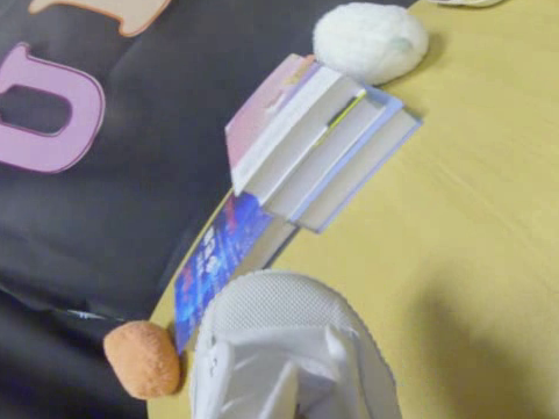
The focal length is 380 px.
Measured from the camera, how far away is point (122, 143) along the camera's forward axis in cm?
73.4

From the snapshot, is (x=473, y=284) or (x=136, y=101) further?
(x=136, y=101)

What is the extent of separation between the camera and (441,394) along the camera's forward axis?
195mm

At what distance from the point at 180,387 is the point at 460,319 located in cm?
49.3

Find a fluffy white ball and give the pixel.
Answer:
[372,43]

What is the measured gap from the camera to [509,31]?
0.33 metres

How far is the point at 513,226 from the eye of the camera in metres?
0.22

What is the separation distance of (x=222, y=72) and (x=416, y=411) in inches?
27.43

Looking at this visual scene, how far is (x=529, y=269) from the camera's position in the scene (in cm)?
19.2

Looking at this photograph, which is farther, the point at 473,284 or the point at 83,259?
the point at 83,259

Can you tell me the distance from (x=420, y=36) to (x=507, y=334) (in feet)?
1.22

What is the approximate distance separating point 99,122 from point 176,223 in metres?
0.33

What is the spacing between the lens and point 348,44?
1.268 ft

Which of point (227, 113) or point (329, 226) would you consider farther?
point (227, 113)

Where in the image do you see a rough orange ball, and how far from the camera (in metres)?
[142, 359], 0.523 metres

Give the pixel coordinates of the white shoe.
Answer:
[279,388]

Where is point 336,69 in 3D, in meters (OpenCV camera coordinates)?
(0.052, -0.190, 0.415)

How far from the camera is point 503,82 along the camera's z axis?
295 millimetres

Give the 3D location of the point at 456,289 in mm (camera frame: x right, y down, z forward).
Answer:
(117, 59, 229)

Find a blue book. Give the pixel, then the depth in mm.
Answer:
(222, 260), 488 mm

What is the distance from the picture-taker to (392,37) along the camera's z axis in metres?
0.37
